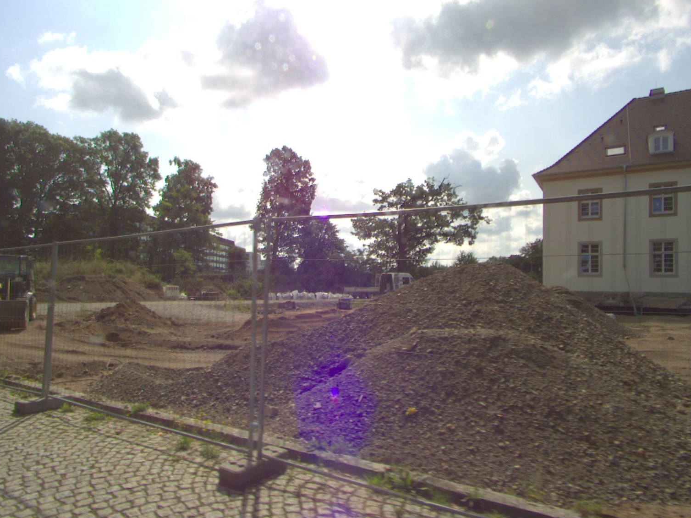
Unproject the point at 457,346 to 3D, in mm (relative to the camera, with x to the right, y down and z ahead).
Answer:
(1334, 1015, 5437)

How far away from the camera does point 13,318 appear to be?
46.1 feet

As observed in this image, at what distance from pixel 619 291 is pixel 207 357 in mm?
31030

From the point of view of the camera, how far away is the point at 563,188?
34.6 m

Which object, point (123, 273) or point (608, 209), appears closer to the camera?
point (608, 209)

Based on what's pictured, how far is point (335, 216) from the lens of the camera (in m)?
3.27

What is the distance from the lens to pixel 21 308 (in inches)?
583

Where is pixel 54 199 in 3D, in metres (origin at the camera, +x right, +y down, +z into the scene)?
(-48.91, -9.74, 73.69)

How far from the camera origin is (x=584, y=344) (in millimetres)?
6494

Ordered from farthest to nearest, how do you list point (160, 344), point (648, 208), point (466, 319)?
point (648, 208), point (160, 344), point (466, 319)

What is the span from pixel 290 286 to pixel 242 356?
1629 inches

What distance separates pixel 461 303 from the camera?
706 centimetres

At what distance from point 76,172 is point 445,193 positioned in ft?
193

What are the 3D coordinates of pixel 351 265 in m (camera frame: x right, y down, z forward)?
(0.74, 0.91, 60.36)

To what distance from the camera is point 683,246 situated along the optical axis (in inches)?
1214

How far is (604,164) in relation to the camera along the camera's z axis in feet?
110

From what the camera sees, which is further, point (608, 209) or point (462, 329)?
point (608, 209)

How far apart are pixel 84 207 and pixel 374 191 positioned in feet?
165

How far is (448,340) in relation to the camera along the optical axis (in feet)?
18.3

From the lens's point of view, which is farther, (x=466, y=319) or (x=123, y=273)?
(x=123, y=273)

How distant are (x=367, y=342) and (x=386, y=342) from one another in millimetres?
316

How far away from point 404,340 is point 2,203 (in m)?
83.4

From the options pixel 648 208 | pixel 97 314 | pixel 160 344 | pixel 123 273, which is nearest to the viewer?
pixel 160 344
